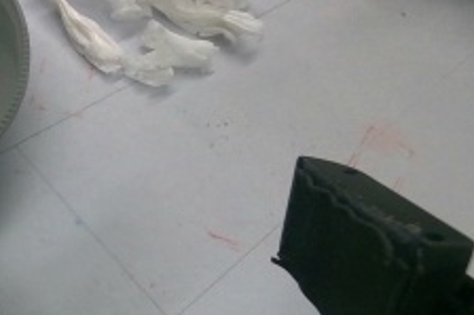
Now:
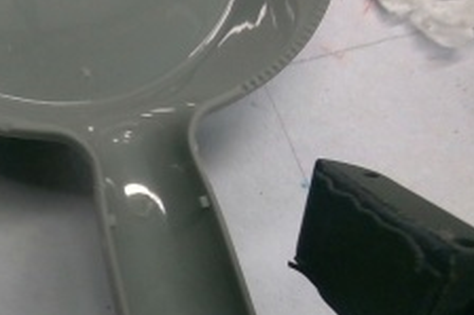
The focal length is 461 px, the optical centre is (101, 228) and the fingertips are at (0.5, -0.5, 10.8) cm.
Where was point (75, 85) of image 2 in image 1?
out of view
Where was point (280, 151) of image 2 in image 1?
[50, 201]
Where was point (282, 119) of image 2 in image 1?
[45, 176]
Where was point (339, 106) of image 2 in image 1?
[90, 152]
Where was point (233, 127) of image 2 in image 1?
[4, 195]
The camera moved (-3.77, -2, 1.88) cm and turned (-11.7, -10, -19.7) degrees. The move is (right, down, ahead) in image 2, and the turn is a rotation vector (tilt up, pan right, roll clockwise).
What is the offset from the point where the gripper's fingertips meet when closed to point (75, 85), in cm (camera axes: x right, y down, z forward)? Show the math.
Match in image 1: out of view, so can't triangulate
Depth by eye ≈ 12.6 cm
Right of the camera = (x - centre x) * depth / focal length = (75 - 101) * 12.6 / 461 = -0.7 cm
Down from the camera = (y - centre y) * depth / focal length = (85 - 228) * 12.6 / 461 = -3.9 cm
Offset = (right, down, depth) - fingertips = (-0.7, -3.9, 12.6) - (0.5, -0.5, 10.8) = (-1.2, -3.4, 1.8) cm
Would closing now pinch that exact spot? no
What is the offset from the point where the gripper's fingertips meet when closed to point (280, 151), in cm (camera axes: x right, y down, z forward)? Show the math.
Match in image 1: (50, 201)
Lens distortion: small
Without the rotation = (50, 201) rotated by (11.7, 10, 19.7) degrees = (158, 103)
Shift in x = 158 - 280 = -122 px
Pixels from centre = 158 - 101 = 57 px
Depth = (focal length * move right - pixels from centre * move ahead) / shift = (461 * (-3.77) - 57 * 1.88) / (-122) = (-1737.97 - 107.16) / (-122) = -1845.13 / (-122) = 15.1 cm
Right of the camera = (x - centre x) * depth / focal length = (280 - 101) * 15.1 / 461 = 5.9 cm
Down from the camera = (y - centre y) * depth / focal length = (151 - 228) * 15.1 / 461 = -2.5 cm
Offset = (right, down, depth) - fingertips = (5.9, -2.5, 15.1) - (0.5, -0.5, 10.8) = (5.4, -2.0, 4.3) cm
Would closing now pinch that exact spot? no
